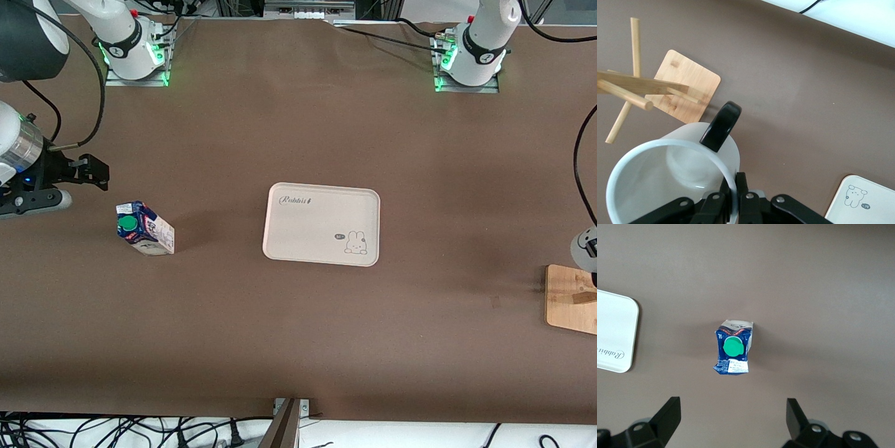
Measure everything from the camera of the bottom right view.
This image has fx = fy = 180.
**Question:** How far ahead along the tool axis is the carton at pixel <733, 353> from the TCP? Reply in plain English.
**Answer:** Along the gripper's pointing direction, the carton at pixel <733, 353> lies ahead of the fingertips by 0.13m.

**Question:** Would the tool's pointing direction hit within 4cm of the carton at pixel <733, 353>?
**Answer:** Yes.

